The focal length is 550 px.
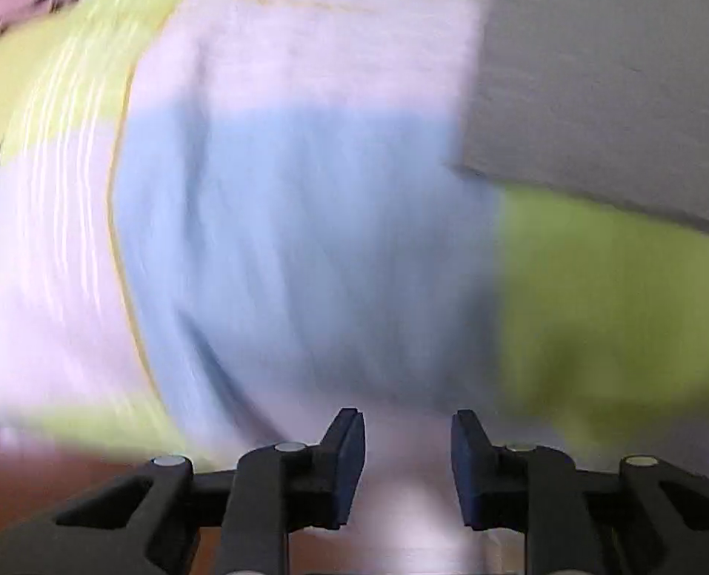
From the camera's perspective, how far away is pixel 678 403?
17.2cm

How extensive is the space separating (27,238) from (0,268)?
33 millimetres

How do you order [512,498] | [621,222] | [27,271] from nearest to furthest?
[512,498] < [621,222] < [27,271]

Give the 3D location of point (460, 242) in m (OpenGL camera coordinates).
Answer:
(0.037, 0.016, -0.190)

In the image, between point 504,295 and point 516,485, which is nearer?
point 516,485

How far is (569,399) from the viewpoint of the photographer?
181 millimetres

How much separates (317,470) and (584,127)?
16.4cm

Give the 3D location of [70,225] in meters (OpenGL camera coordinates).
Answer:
(-0.126, 0.028, -0.219)

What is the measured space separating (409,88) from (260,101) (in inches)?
2.40

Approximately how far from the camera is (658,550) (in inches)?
2.44

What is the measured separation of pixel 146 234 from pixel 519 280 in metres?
0.142

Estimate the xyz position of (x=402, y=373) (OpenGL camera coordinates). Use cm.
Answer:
(1.7, -3.0, -19.2)

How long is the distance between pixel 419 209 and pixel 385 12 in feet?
0.352

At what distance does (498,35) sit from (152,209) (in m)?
0.161

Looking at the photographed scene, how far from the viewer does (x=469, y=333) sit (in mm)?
186

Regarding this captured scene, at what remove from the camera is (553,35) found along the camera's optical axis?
0.695ft

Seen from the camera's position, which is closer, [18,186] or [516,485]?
[516,485]

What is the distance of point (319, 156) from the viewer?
0.206 metres

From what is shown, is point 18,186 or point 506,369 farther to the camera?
point 18,186

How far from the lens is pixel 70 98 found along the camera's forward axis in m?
0.234

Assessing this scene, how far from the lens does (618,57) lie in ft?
0.668

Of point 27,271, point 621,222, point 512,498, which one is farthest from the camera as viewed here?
point 27,271

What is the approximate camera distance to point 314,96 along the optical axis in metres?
0.215
